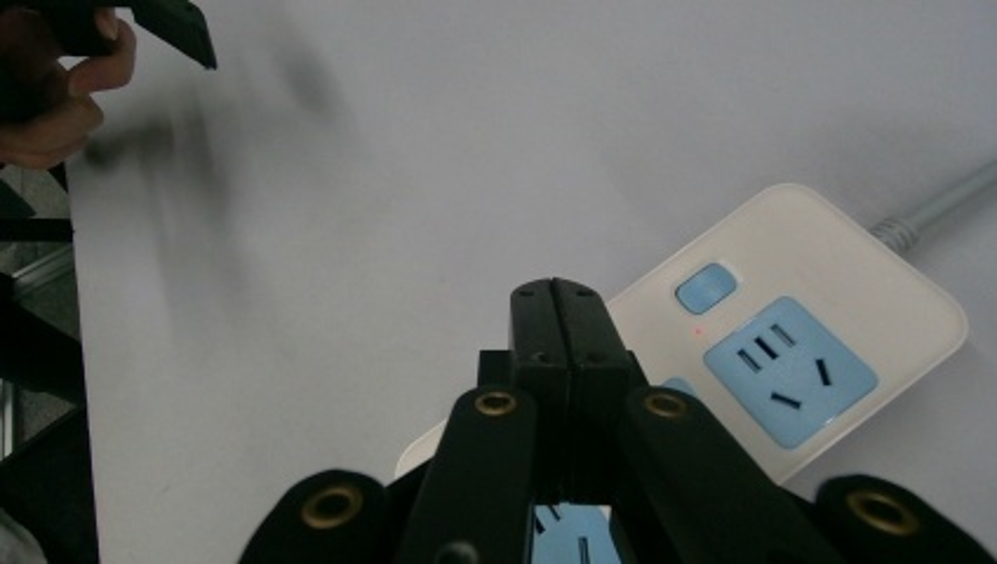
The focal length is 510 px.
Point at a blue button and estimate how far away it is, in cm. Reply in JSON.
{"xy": [711, 285], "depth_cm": 16.2}
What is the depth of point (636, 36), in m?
0.251
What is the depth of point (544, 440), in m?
0.078
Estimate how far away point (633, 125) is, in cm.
23.0
